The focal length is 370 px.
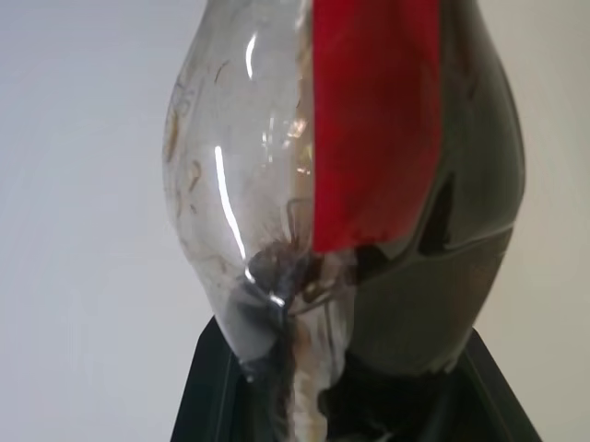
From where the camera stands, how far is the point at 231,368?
6.6 centimetres

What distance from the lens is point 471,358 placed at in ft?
0.233

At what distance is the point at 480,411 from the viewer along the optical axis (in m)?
0.066

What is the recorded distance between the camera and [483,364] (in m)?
0.070

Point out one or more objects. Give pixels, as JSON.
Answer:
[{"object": "red label strip", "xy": [368, 119]}]

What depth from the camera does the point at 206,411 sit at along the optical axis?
0.061 metres

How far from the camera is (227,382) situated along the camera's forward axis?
63 mm
